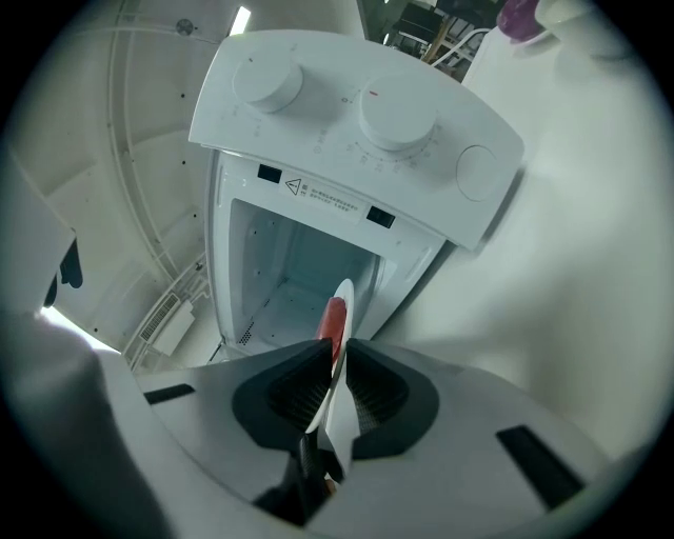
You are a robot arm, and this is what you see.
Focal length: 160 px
The direct distance between the surface at (x=320, y=276) and the surface at (x=261, y=264) works out to 18.3 cm.
The distance between the lens and the surface at (x=234, y=161) is 11.0 cm.
The estimated depth of the surface at (x=235, y=151) from the camera is 8.6 cm.
Of the surface at (x=320, y=276) and the surface at (x=301, y=163), the one in front from the camera's view is the surface at (x=301, y=163).
Of the surface at (x=261, y=264) and the surface at (x=333, y=180), the one farther from the camera is the surface at (x=261, y=264).
Looking through the camera, the surface at (x=215, y=185) is about 12.1 cm away.
In the real scene, the surface at (x=215, y=185) and the surface at (x=234, y=161) are separated by 3.3 cm, point to point.
